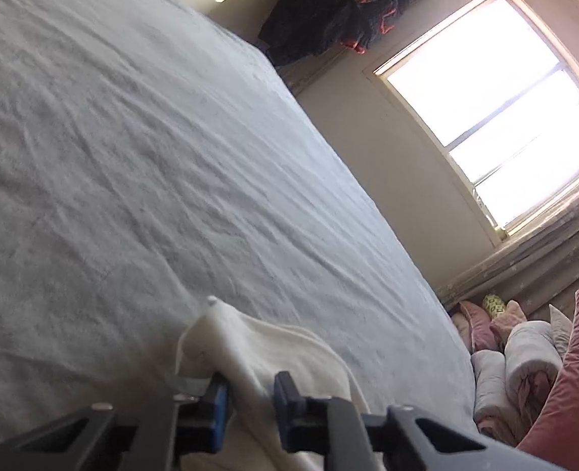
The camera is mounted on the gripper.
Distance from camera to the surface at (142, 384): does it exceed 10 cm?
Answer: yes
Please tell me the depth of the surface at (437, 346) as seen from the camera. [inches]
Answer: 33.1 in
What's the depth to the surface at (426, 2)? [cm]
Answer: 222.1 cm
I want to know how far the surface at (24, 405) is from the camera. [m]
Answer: 0.103 m
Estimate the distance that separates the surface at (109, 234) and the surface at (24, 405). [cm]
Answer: 12.0 cm
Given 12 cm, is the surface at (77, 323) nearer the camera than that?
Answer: no
